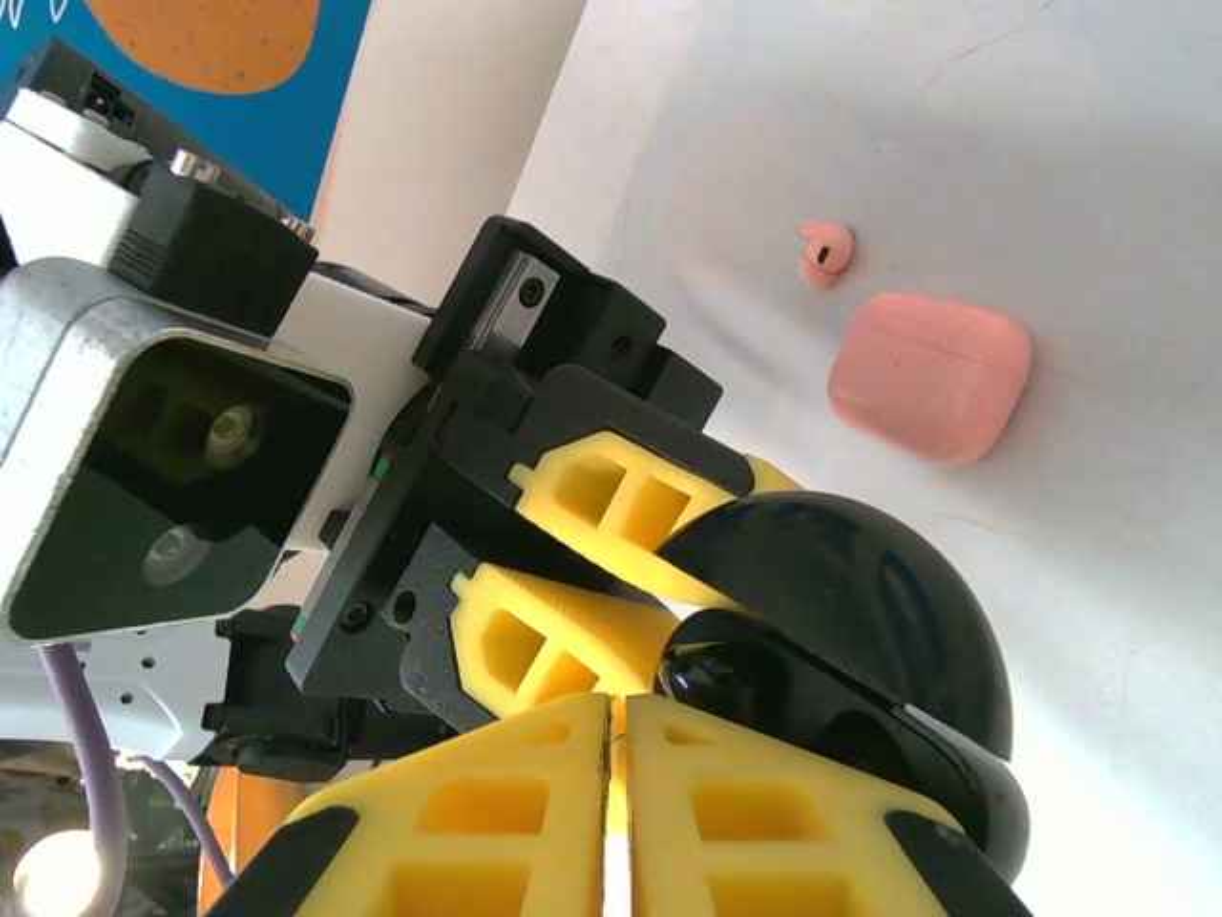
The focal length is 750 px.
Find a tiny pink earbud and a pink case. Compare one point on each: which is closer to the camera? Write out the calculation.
Tiny pink earbud: at (827, 251), depth ≈ 26.5 cm
Pink case: at (932, 379), depth ≈ 20.8 cm
Depths: 20.8 < 26.5
Answer: pink case
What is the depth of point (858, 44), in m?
0.287
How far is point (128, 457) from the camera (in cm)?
10.0
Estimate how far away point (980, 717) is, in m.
0.084
